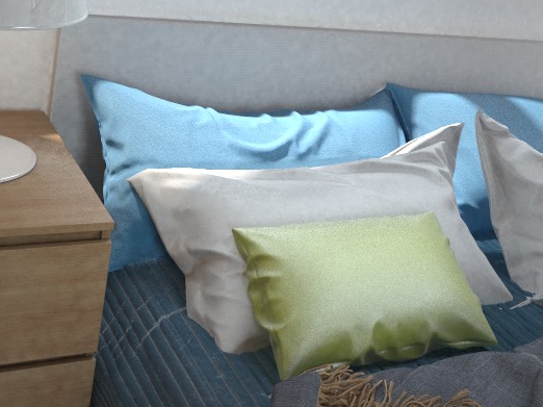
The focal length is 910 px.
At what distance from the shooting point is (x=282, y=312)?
5.61 feet

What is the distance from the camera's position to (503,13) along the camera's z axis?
2.67 metres

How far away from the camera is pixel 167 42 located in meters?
2.22

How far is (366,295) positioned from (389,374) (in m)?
0.16

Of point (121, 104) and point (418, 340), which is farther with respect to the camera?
point (121, 104)

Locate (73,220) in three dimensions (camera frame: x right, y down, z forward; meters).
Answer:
(-0.34, 0.02, 1.67)

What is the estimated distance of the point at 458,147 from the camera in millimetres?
2420

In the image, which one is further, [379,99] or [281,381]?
[379,99]

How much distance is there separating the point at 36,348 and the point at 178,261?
32cm

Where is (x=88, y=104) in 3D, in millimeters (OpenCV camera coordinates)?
(-432, -236, 2202)

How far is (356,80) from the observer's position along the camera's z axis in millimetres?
2494

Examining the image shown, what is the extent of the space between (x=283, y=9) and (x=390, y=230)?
77 centimetres

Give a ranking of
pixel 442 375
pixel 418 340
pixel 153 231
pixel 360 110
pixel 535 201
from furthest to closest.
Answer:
pixel 360 110, pixel 535 201, pixel 153 231, pixel 418 340, pixel 442 375

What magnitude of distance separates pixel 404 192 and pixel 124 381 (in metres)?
0.69

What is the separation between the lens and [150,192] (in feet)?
6.39

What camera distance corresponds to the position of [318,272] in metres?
1.74

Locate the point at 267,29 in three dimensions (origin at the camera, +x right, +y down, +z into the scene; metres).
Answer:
(-0.01, -0.44, 2.31)

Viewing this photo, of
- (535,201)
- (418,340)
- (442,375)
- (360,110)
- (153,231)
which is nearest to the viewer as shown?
(442,375)

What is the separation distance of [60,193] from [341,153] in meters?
0.73

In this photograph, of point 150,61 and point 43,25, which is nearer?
point 43,25

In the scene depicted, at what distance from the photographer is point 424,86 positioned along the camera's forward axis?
8.54 feet

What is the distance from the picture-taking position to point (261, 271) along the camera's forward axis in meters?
1.77

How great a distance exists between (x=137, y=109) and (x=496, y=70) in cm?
119
